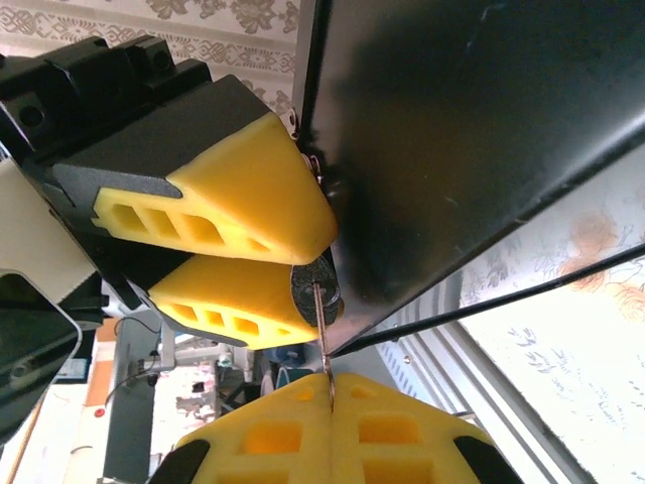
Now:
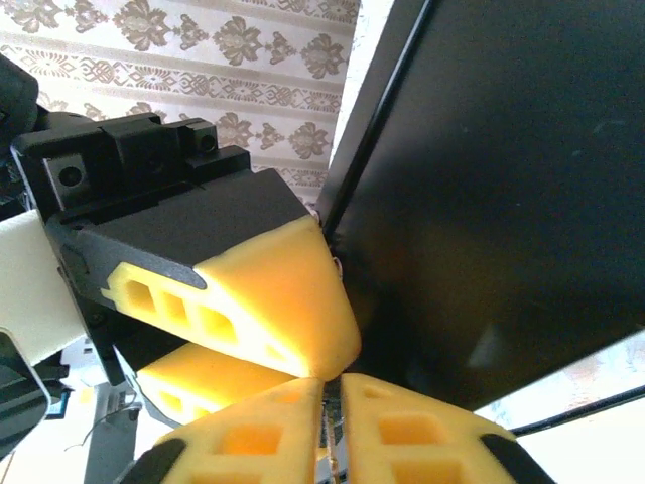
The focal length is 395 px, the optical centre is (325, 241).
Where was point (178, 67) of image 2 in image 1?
[198, 35]
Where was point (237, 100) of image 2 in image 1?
[252, 67]
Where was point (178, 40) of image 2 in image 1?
[198, 9]
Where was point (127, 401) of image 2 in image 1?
[145, 368]
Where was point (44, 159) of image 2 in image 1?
moved
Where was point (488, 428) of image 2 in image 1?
on the gripper
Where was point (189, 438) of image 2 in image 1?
on the gripper
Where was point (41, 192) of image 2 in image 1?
moved
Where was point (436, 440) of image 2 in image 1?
on the gripper
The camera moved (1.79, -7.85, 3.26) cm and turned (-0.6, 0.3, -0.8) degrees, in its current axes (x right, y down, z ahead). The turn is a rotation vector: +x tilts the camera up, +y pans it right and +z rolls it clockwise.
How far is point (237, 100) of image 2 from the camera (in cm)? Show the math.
In image 1: (252, 67)
Lens distortion: small
With the camera's turn undone = (252, 67) rotated by (0.6, -0.3, 0.8) degrees = (252, 61)
Disparity in y = 61 - 100 = -39 px
Pixels from centre = 61 - 241 = -180 px
Depth = (focal length * move down - pixels from centre * move ahead) / disparity = (395 * (-7.85) - (-180) * 3.26) / (-39) = (-3100.75 - (-586.8)) / (-39) = -2513.95 / (-39) = 64.5 cm
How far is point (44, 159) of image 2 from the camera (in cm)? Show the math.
In image 1: it moved, so can't triangulate
Depth: about 10.7 cm
